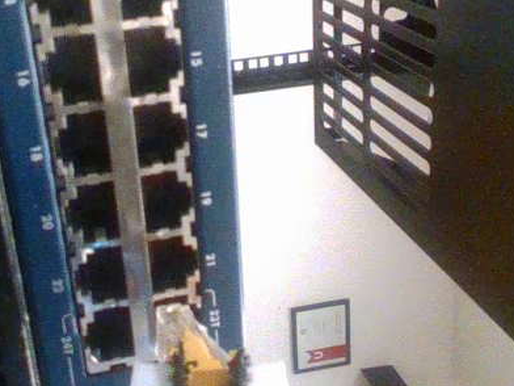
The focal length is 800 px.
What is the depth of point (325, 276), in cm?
382.3
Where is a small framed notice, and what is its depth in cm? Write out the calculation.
Position in the image: (319, 324)
Endpoints: (293, 337), (349, 334)
Apparent size = √((349 − 293)² + (337 − 334)²) = 56 px
Physical size ≈ 29.7 cm
Depth = focal length × physical size / apparent size = 800 × 29.7 / 56 = 424.3 cm
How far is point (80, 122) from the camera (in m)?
0.14
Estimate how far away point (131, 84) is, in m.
0.14
